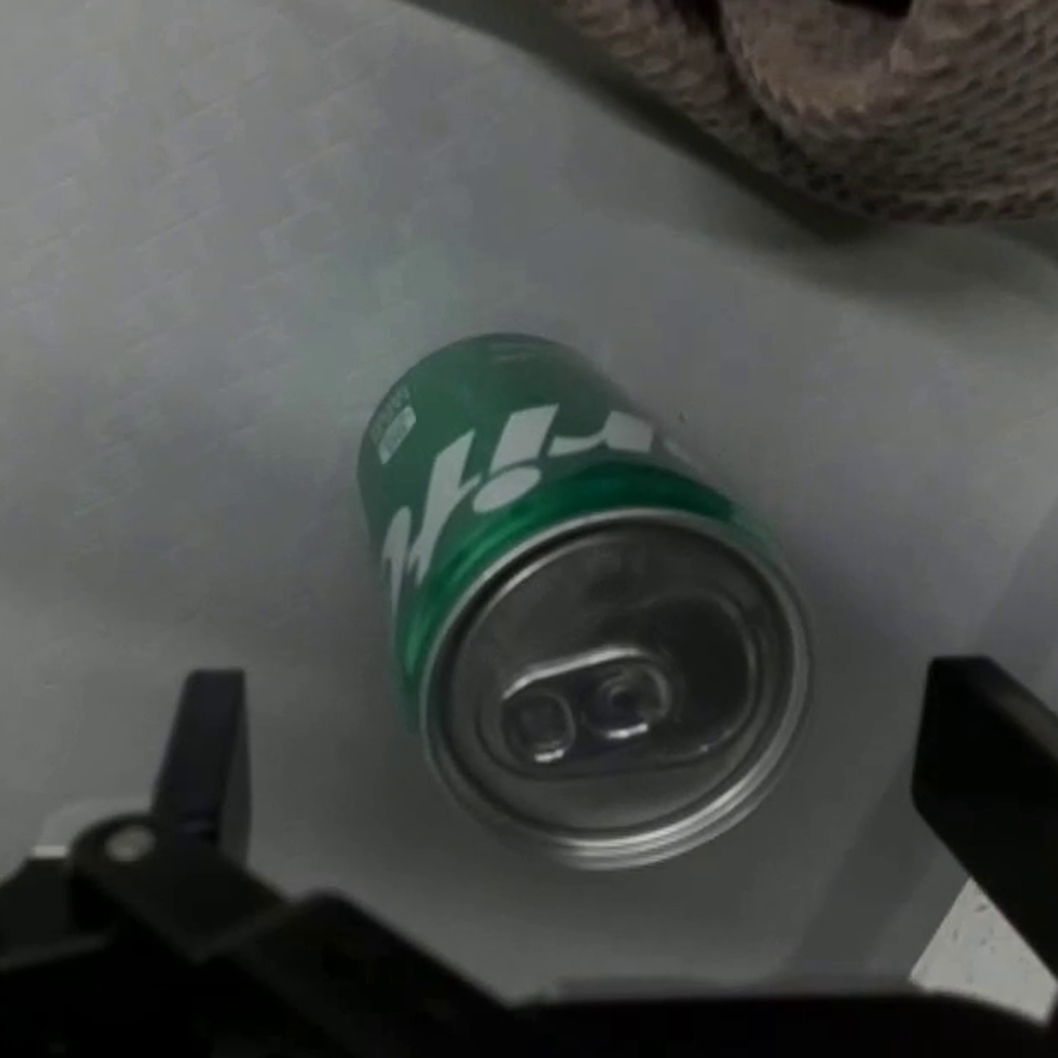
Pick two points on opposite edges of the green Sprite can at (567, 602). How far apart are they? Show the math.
True size: about 5.1 cm
Opposite edges: (426, 749), (694, 472)
Size in the image = sqrt((694 - 426)^2 + (749 - 472)^2) = 385 px
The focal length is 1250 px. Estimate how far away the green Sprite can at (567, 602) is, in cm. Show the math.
Distance = focal length * true size / size in the image = 1250 * 5.1 / 385 = 16.6 cm
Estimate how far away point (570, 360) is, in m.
0.237
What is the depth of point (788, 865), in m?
0.307
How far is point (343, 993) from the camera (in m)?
0.086
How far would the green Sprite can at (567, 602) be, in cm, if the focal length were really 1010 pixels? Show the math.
Distance = focal length * true size / size in the image = 1010 * 5.1 / 385 = 13.4 cm
